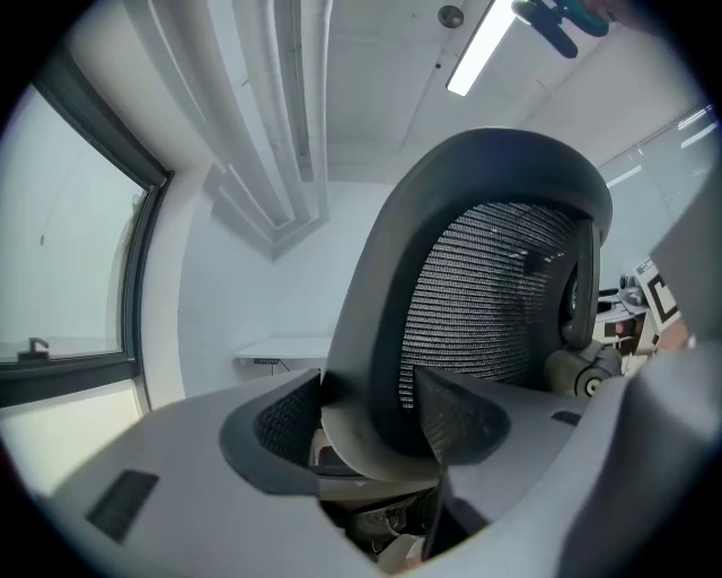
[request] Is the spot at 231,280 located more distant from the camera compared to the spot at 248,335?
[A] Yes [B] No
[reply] B
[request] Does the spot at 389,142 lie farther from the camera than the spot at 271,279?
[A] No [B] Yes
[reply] B
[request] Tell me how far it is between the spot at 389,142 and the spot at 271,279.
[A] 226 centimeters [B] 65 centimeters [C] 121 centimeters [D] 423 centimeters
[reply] A
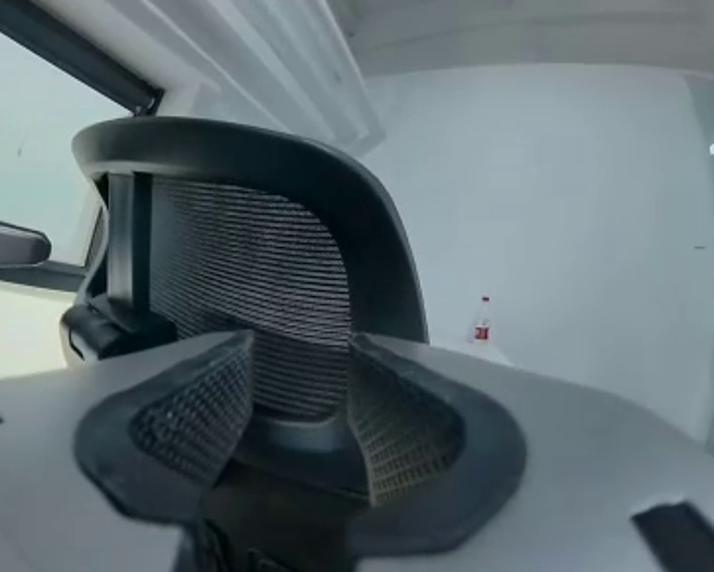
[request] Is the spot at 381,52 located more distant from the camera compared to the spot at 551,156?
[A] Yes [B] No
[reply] A
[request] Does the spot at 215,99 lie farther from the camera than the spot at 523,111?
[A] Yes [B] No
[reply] B
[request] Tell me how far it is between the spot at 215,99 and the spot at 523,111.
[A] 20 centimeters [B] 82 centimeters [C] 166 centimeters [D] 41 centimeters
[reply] C
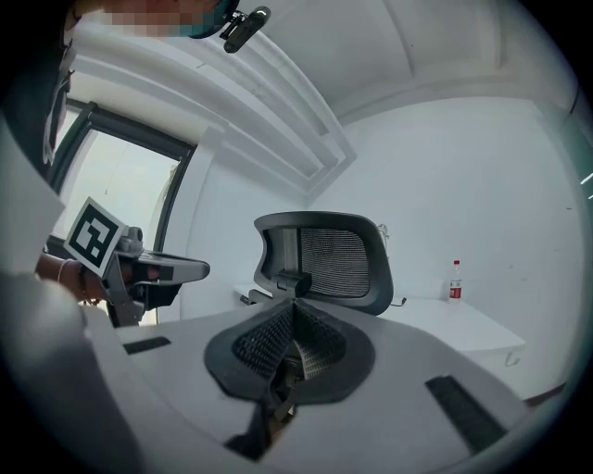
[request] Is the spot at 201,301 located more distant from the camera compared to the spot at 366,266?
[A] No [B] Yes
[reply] B
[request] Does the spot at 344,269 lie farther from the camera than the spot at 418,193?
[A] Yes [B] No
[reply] B
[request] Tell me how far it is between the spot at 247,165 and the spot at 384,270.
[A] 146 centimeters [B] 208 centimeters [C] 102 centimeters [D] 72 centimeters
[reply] C
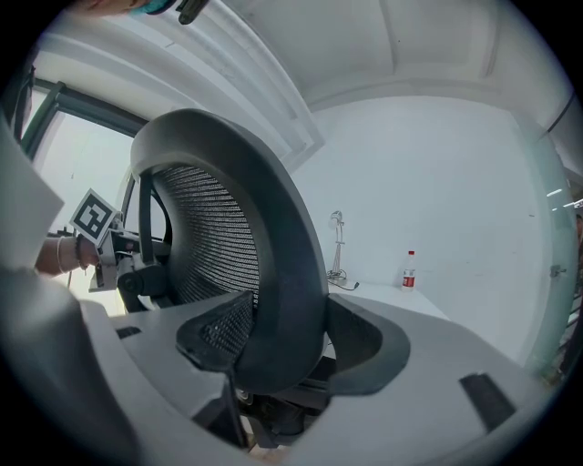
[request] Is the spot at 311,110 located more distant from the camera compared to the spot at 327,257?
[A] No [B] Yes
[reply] B
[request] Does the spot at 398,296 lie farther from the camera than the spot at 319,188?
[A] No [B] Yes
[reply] A
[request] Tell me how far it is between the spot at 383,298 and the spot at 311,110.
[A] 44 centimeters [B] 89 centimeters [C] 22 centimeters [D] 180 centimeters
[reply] D
